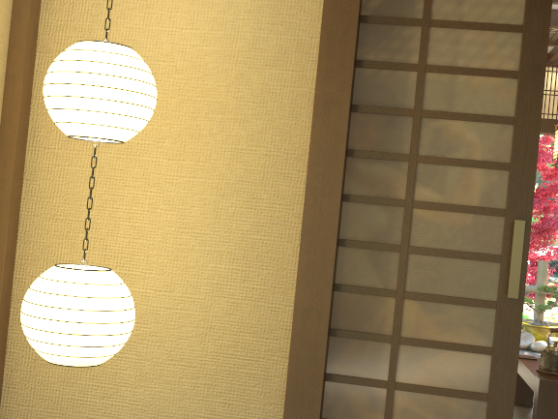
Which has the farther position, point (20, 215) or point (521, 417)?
point (521, 417)

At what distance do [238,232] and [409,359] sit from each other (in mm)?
841

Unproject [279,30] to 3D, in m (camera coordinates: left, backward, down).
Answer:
(0.00, -3.36, -0.70)

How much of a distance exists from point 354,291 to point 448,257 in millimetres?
392

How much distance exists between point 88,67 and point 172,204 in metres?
0.93

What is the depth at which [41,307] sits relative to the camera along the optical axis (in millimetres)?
2592

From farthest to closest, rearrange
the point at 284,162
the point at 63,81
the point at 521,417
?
the point at 521,417 → the point at 284,162 → the point at 63,81

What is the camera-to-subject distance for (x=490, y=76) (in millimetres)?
3379

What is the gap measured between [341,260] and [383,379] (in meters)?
0.50

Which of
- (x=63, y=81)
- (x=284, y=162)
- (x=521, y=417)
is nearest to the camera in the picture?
(x=63, y=81)

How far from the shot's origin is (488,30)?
338 centimetres

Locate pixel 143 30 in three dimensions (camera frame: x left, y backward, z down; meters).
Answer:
(0.54, -3.43, -0.72)

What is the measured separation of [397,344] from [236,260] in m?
0.72

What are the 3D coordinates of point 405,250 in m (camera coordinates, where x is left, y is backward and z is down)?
(-0.50, -3.40, 0.16)

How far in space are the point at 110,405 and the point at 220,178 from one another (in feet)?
3.31

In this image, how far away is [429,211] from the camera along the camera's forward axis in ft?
11.2

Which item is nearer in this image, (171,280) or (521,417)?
(171,280)

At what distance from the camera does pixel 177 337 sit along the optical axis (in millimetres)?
3392

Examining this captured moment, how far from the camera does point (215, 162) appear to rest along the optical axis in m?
3.38

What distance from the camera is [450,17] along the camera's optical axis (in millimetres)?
3400

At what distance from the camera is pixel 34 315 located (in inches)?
102

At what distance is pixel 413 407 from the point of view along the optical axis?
340cm

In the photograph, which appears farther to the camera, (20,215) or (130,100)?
(20,215)
